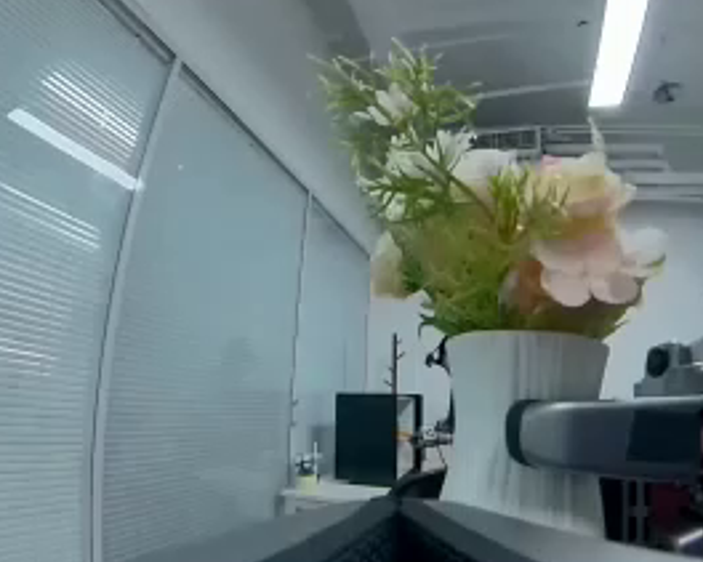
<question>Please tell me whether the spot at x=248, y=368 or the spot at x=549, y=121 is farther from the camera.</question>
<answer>The spot at x=549, y=121</answer>
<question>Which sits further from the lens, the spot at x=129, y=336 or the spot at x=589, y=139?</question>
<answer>The spot at x=589, y=139</answer>
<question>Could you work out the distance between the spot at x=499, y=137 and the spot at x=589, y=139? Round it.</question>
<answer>0.8 m</answer>
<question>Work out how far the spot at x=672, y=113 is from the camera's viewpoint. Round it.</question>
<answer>2.4 m</answer>
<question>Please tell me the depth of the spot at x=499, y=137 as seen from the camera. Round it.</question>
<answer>2.6 m</answer>
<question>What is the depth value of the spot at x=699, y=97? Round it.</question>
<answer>2.2 m</answer>
